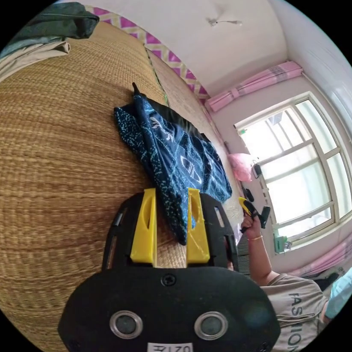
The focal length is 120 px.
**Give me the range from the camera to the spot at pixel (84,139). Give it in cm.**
~11.7 cm

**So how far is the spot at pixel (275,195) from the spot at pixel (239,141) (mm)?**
~919 mm

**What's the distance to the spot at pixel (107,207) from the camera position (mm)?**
~113 mm

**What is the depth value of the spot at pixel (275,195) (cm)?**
~135.4 cm

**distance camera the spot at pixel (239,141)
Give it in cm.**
~159.0 cm

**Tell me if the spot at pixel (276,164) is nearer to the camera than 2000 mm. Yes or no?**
yes

